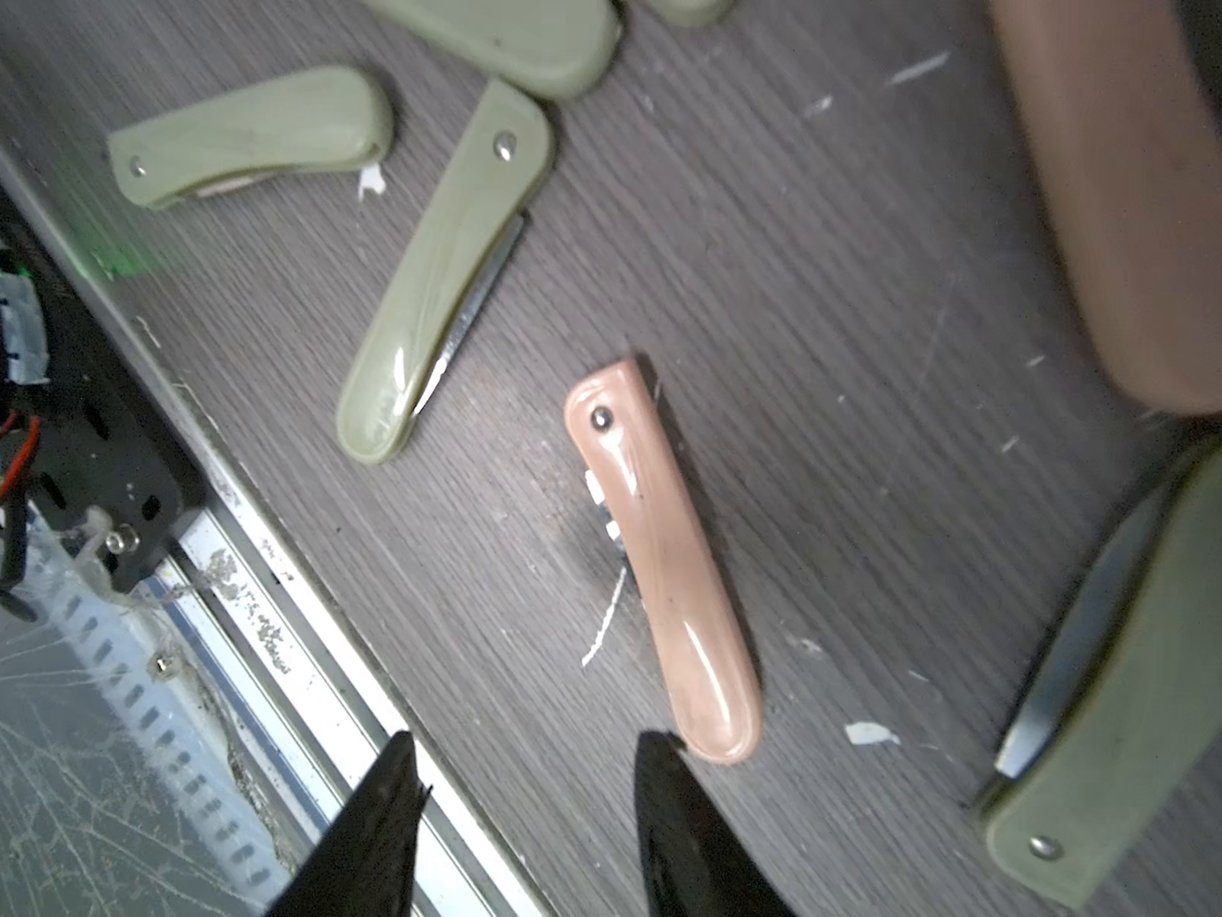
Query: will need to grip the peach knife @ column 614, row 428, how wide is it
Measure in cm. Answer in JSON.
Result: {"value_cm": 2.0}
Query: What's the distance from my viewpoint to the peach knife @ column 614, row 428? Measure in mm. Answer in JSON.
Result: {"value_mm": 131}
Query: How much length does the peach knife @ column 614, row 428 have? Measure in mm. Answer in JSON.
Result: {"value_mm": 100}
